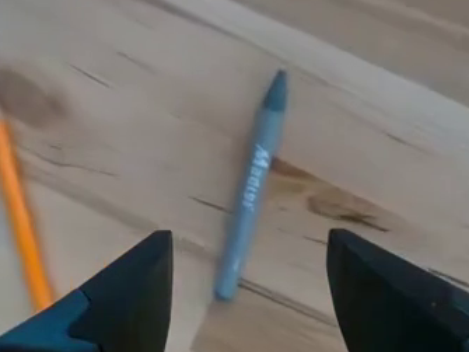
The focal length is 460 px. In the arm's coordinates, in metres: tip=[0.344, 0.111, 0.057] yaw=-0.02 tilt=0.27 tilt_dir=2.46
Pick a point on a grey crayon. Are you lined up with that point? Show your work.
Grey crayon: pixel (249, 192)
Spot straight below the gripper: (277, 189)
Error right in the image ≈ -0.010 m
Error up in the image ≈ -0.001 m
Image right, in the arm's axes = (cos(yaw), sin(yaw)) = (cos(-0.02), sin(-0.02)) = (1.000, -0.020)
Image up, in the arm's axes = (-sin(yaw), cos(yaw)) = (0.020, 1.000)
Move = error right * image right + error up * image up = -0.010 * (1.000, -0.020) + (-0.001) * (0.020, 1.000) = (-0.010, -0.001) m
Target = tip + move = (0.344, 0.111) + (-0.010, -0.001) = (0.334, 0.110) m
Length of the move = sqrt((-0.010)^2 + (-0.001)^2) = 0.010 m
Lined up (within 0.02 m)? 0.010 < 0.02, so yes
